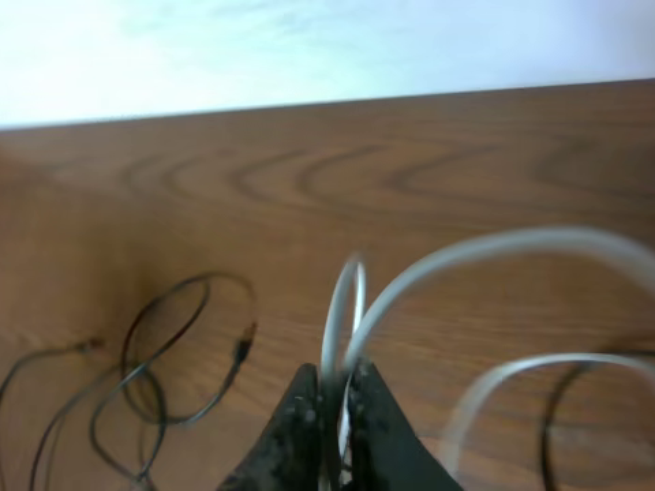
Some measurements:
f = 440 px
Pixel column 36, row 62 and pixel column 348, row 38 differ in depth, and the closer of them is pixel column 348, row 38.
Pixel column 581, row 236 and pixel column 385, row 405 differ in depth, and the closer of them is pixel column 385, row 405.
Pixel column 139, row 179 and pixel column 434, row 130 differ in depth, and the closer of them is pixel column 434, row 130.
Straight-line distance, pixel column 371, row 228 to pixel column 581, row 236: 18.1 cm.
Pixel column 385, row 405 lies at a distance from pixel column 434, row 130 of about 41.7 cm.
